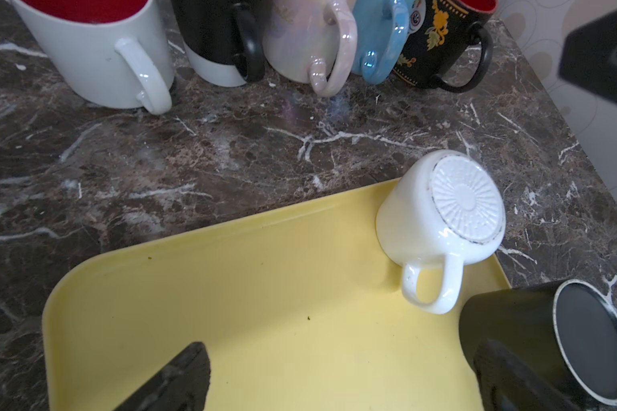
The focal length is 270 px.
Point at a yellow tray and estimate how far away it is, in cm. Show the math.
Pixel: (336, 367)
Edges: (43, 315), (459, 312)
Size in the image = sqrt((459 - 43)^2 + (315 - 312)^2) = 416 px
True size: about 32.8 cm
Depth = focal length * true size / size in the image = 270 * 32.8 / 416 = 21.3 cm
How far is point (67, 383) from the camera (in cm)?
16.4
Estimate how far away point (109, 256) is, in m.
0.187
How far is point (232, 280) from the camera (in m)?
0.219
